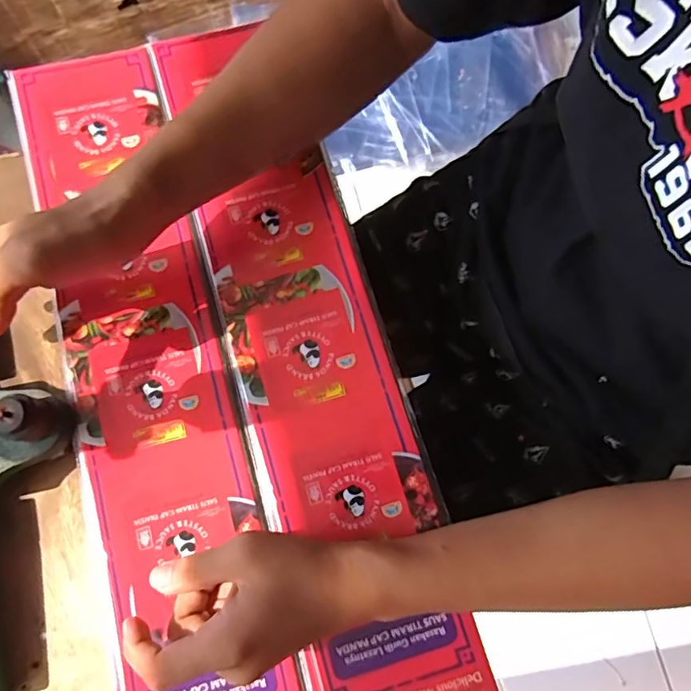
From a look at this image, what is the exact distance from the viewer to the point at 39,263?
0.983 ft

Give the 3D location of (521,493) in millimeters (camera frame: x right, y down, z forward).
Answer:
(154, 130, 460)

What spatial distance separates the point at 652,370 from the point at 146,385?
1.275 ft

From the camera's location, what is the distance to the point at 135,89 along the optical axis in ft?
1.529

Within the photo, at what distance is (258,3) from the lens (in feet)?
4.441

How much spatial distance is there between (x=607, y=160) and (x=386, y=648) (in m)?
0.336

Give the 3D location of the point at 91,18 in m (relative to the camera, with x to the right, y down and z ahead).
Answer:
(-0.556, -0.709, 1.269)

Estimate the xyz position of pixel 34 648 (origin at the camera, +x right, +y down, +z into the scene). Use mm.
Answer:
(-217, 212, 362)

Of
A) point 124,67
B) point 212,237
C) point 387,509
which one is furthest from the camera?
point 124,67

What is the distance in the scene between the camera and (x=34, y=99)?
46.1 centimetres

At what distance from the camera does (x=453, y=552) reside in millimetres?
307

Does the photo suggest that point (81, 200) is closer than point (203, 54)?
Yes

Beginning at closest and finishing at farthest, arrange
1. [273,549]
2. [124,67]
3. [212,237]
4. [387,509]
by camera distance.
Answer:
[273,549] → [387,509] → [212,237] → [124,67]

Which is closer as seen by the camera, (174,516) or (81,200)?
(81,200)

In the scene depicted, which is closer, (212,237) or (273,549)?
(273,549)

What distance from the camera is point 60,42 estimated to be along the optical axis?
1.277m

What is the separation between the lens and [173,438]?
0.382m

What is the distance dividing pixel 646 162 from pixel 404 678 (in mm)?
340

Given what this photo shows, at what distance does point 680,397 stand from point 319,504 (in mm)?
297

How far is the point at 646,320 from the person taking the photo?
0.400 meters

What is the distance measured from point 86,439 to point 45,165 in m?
0.224

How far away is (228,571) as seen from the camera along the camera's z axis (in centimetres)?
29.7

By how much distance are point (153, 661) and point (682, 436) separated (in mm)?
435
